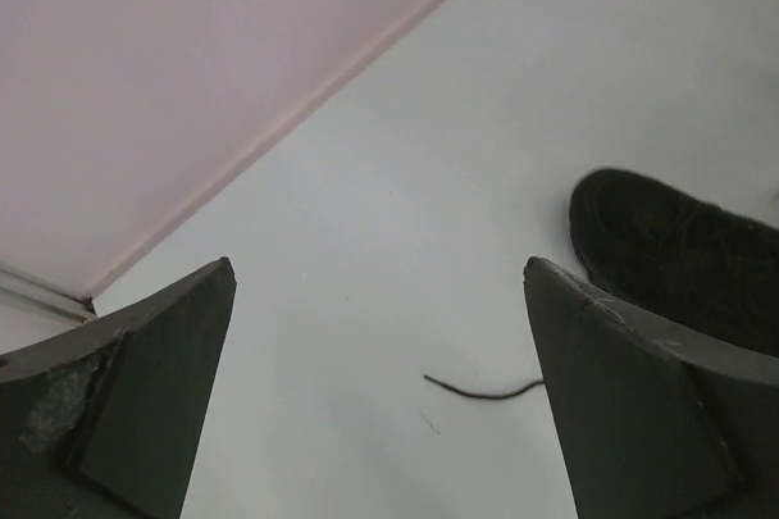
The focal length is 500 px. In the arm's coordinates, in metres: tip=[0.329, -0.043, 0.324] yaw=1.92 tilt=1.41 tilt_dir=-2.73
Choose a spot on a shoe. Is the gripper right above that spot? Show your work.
Shoe: at (707, 268)
Spot straight below the gripper: (515, 416)
Offset right in the picture ≈ 0.149 m
Offset up in the picture ≈ 0.077 m
Picture right, in the arm's axes = (cos(yaw), sin(yaw)) = (cos(1.92), sin(1.92)) = (-0.342, 0.940)
Picture up, in the arm's axes = (-sin(yaw), cos(yaw)) = (-0.940, -0.342)
Move = offset right * picture right + offset up * picture up = 0.149 * (-0.342, 0.940) + 0.077 * (-0.940, -0.342) = (-0.123, 0.114) m
Target = tip + move = (0.329, -0.043) + (-0.123, 0.114) = (0.206, 0.071) m
Distance to move = sqrt((-0.123)^2 + 0.114^2) = 0.168 m
Lined up (within 0.02 m)? 0.168 >= 0.02, so no
